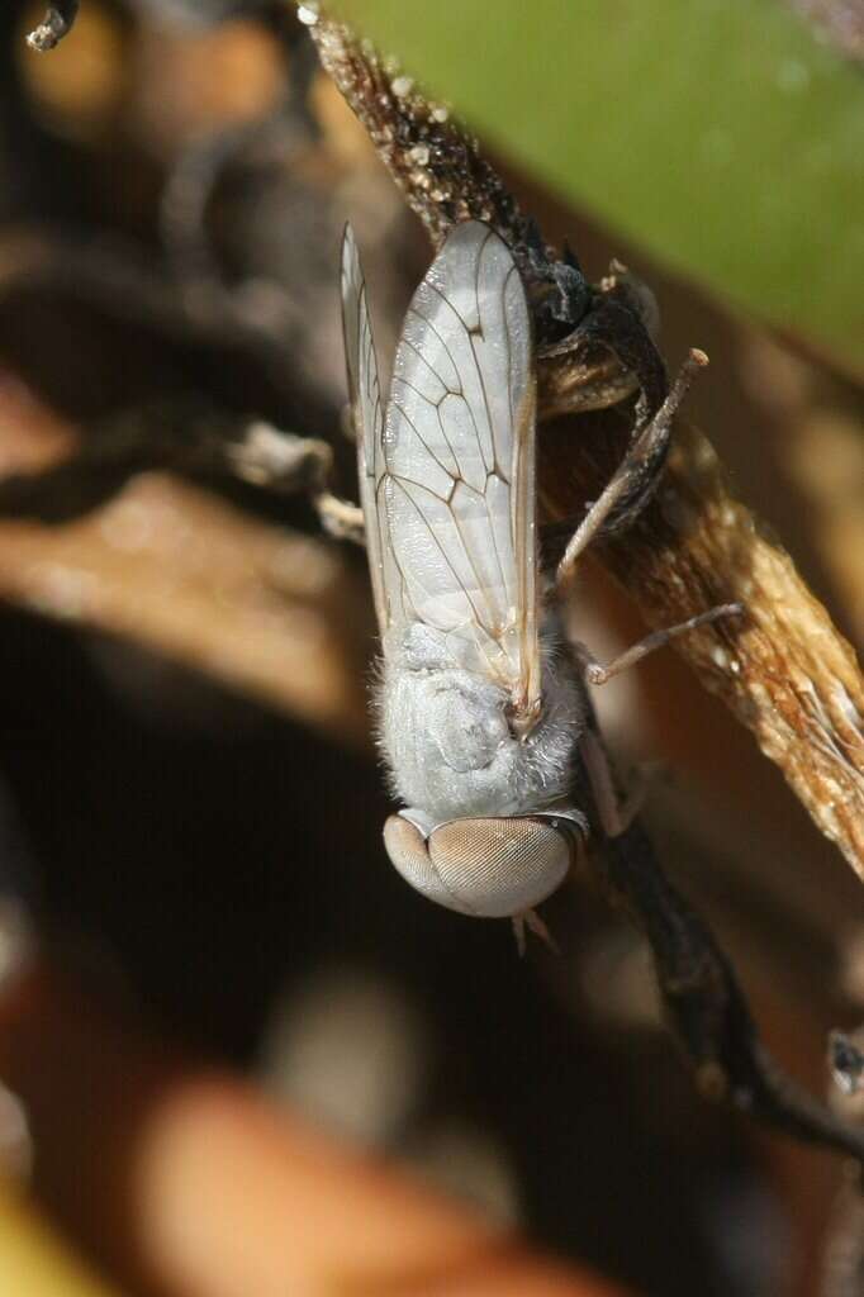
The horse fly near (471, 589) appears at a camera distance of 5 cm.
The depth of the spot at pixel (787, 606) is 4 cm.
The spot at pixel (736, 221) lies at roughly 3 cm from the camera.
